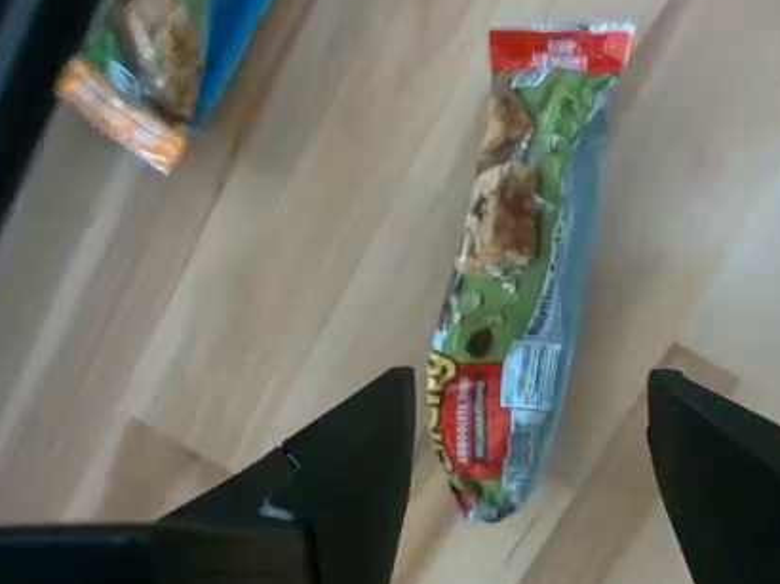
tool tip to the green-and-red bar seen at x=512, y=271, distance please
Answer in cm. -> 4.3
